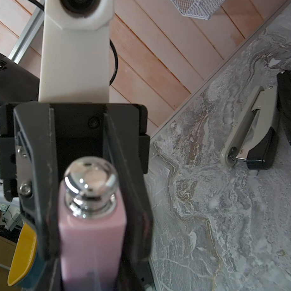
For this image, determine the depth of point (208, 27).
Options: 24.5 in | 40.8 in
24.5 in
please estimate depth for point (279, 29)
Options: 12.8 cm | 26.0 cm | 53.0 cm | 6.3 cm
53.0 cm
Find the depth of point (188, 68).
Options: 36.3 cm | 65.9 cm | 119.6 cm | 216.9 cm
65.9 cm
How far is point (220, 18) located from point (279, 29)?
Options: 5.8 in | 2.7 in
5.8 in
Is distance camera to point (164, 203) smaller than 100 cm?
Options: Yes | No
Yes
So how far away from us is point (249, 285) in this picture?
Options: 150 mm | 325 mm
325 mm
